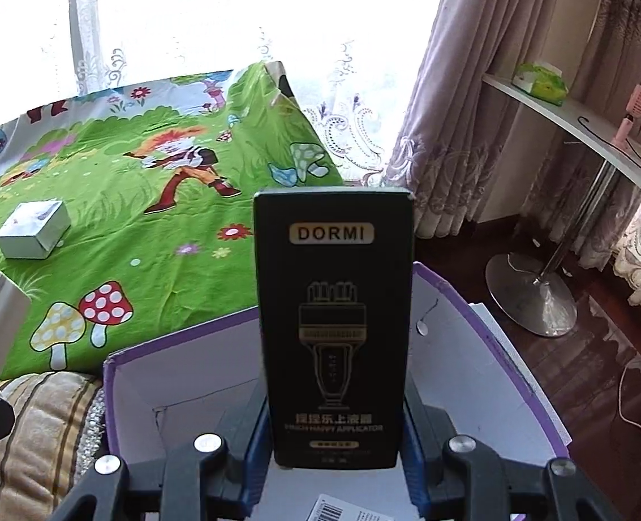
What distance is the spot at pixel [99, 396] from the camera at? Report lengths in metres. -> 0.221 metres.
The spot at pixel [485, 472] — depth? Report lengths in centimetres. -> 5.9 centimetres.
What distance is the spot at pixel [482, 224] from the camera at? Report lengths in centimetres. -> 135.4 centimetres.
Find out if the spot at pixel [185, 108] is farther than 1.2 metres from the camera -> No.
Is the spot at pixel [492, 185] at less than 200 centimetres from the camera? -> Yes.
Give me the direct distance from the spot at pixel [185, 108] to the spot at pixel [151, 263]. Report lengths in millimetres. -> 423 millimetres.
